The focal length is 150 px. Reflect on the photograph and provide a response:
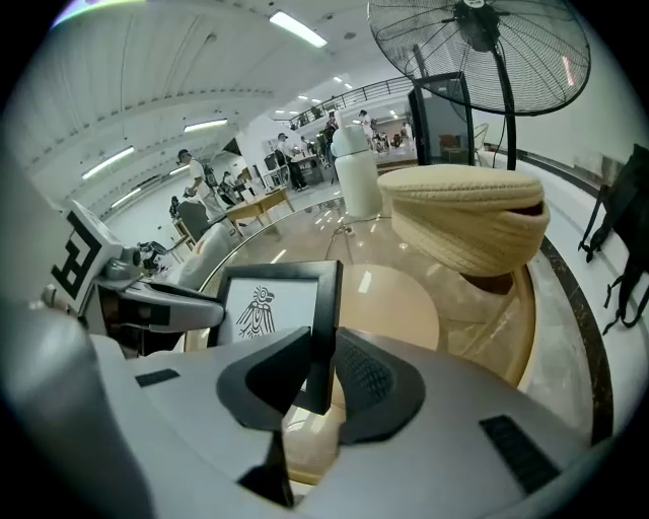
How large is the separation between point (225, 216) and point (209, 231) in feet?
1.27

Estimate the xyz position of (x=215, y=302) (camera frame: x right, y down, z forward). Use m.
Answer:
(-0.130, 0.057, 0.157)

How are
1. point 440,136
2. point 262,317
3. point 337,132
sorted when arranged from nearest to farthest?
1. point 262,317
2. point 337,132
3. point 440,136

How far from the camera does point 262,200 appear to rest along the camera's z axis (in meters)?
1.33

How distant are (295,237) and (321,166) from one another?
4.27 meters

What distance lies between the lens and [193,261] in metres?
1.12

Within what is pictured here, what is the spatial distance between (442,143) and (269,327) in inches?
58.60

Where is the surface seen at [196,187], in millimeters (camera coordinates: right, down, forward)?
(-1970, -1045, 1845)

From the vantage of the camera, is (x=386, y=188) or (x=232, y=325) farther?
(x=386, y=188)

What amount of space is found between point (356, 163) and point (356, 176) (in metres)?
0.02

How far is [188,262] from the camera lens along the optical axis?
111.0 centimetres

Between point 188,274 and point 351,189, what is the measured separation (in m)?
1.52

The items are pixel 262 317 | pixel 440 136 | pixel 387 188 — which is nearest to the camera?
pixel 262 317

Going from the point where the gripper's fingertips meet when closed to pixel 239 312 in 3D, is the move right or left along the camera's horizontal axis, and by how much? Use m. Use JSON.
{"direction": "left", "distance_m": 0.085}

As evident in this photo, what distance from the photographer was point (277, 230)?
1.584ft

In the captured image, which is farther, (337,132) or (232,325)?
(337,132)

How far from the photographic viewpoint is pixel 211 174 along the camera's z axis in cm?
202.7

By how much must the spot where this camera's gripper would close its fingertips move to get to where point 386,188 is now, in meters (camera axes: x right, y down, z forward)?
(0.087, -0.139, 0.074)

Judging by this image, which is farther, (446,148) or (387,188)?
(446,148)

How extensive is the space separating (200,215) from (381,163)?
3.31m

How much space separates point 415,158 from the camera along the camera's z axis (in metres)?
2.49

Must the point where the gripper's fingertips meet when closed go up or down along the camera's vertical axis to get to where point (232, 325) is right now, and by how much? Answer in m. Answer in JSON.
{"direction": "down", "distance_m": 0.025}

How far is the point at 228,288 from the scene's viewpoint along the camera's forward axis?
0.17m

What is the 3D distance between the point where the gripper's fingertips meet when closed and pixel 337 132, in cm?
31.9

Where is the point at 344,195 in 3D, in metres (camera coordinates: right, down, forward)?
(0.042, -0.129, 0.317)

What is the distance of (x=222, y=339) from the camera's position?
0.14 m

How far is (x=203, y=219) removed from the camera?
1576 millimetres
